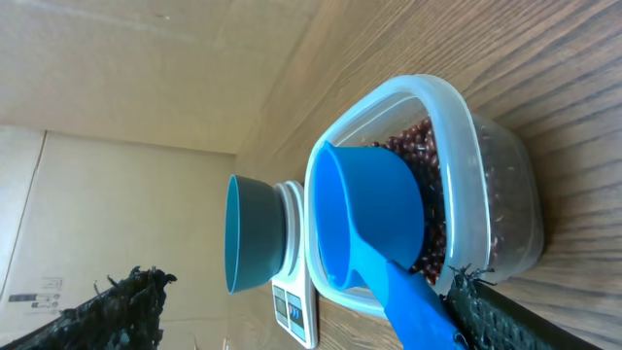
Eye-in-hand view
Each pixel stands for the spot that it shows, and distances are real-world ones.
From the spot at (590,200) to the spot at (335,213) it is fourteen centimetres.
Of the spot at (224,321) and the spot at (369,127), the camera is closer to the spot at (369,127).
The camera's distance to the spot at (335,213) comes out to twenty-two centimetres.
From the viewpoint of this photo, the spot at (96,257) is one hundred one centimetres away.
Seen from the camera, the spot at (409,33) lies at a depth of twenty-seven centimetres.
From the look of it, the spot at (228,315) is one hundred sixteen centimetres from the camera.
The spot at (590,200) appears at a camera distance of fourteen centimetres.
